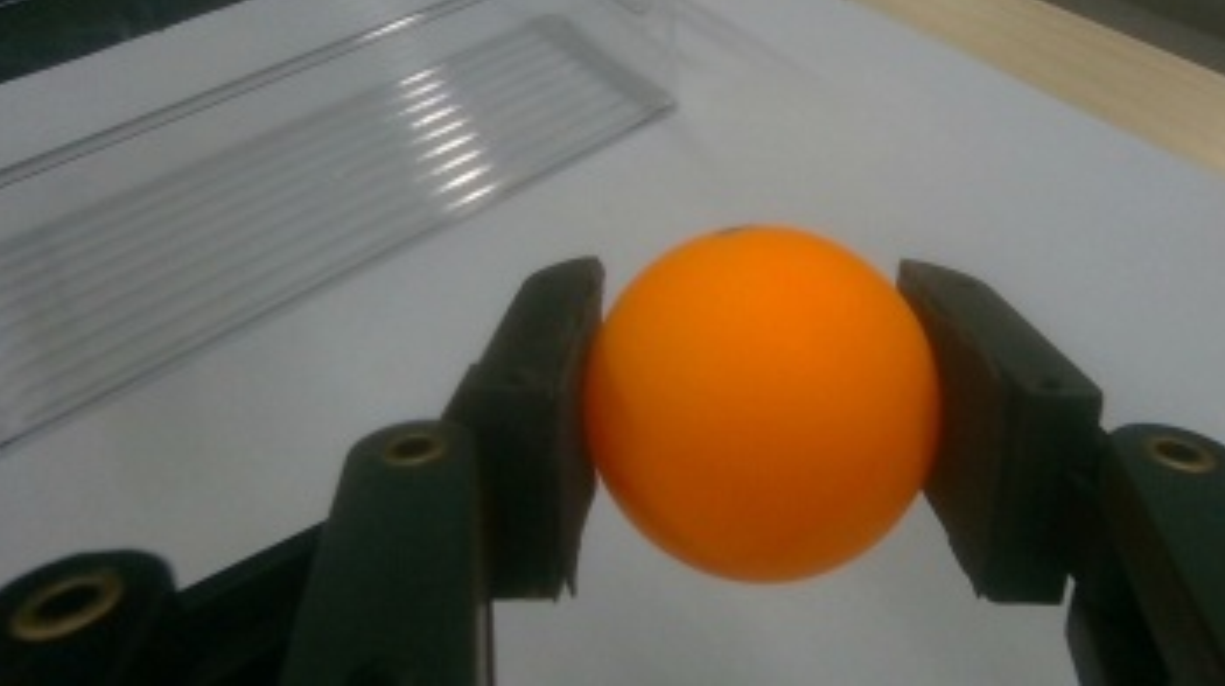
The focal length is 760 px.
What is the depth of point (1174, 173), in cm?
26.0
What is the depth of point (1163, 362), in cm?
21.1
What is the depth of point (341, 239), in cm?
24.8
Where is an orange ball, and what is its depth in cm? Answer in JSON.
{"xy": [764, 404], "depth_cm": 6.6}
